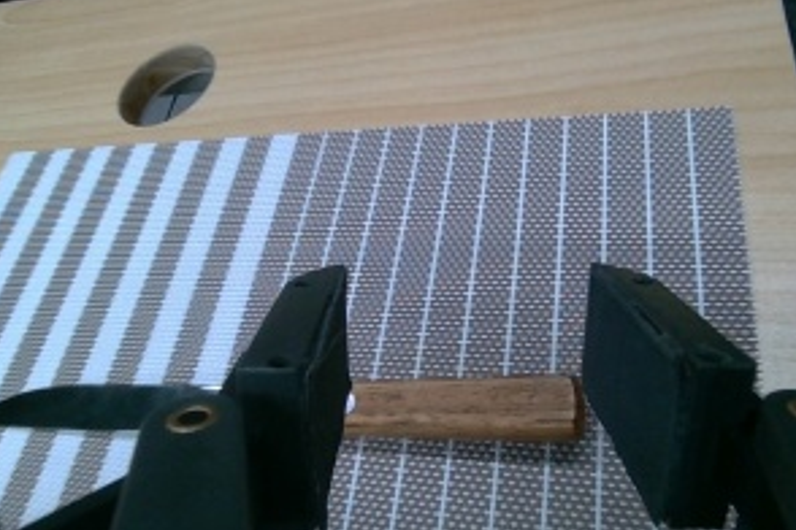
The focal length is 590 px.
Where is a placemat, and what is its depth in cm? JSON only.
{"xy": [134, 247], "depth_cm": 22.5}
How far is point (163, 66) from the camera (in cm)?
28.5
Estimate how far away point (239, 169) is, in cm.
23.0
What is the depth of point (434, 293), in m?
0.182
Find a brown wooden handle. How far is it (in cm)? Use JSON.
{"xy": [510, 409], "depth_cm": 14.7}
